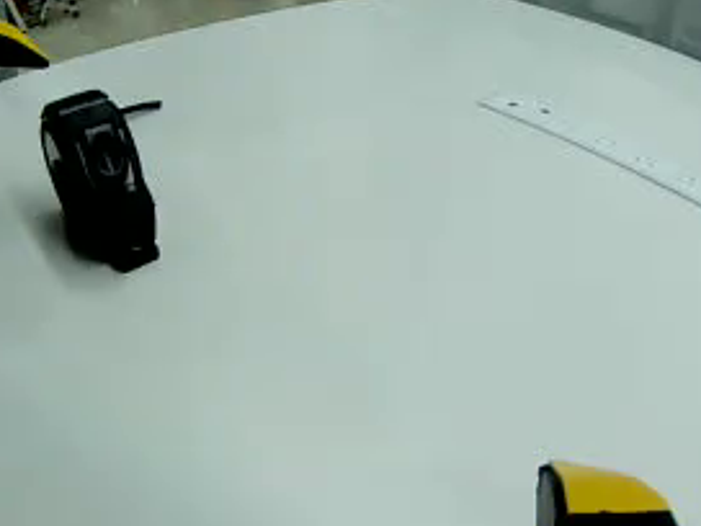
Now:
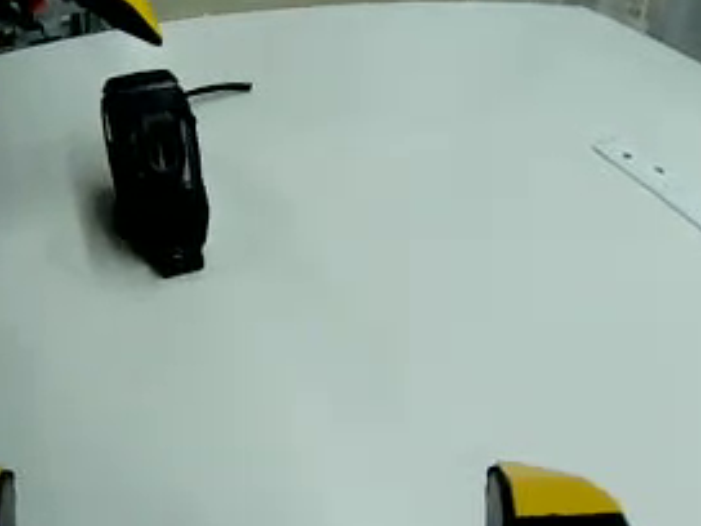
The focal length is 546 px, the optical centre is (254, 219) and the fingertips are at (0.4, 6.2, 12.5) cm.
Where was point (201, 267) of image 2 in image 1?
[157, 258]
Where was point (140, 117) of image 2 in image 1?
[83, 131]
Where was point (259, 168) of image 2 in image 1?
[186, 172]
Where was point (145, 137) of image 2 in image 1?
[91, 148]
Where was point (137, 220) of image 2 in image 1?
[89, 228]
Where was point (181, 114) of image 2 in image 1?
[118, 125]
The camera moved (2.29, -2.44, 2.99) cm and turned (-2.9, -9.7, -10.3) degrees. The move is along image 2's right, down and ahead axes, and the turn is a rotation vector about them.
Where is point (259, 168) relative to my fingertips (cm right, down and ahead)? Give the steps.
In image 1: (186, 172)
Lens distortion: small
With the camera's turn undone = (186, 172) rotated by (2.9, 9.7, 10.3) degrees = (290, 141)
Disparity in x = 290 − 259 = 31 px
Pixels from centre = 290 − 254 = 36 px
Depth = (focal length × move right − pixels from centre × move ahead) ÷ disparity = (546 × 2.29 − 36 × 2.99) ÷ 31 = (1250.34 − 107.64) ÷ 31 = 1142.7 ÷ 31 = 36.9 cm
Right of the camera = (x − centre x) × depth ÷ focal length = (259 − 254) × 36.9 ÷ 546 = 0.3 cm
Down from the camera = (y − centre y) × depth ÷ focal length = (168 − 219) × 36.9 ÷ 546 = -3.4 cm
From the fingertips = (right, down, depth) − fingertips = (0.3, -3.4, 36.9) − (0.4, 6.2, 12.5) = (-0.1, -9.6, 24.4) cm
If I closed now, would that point be between the fingertips? no
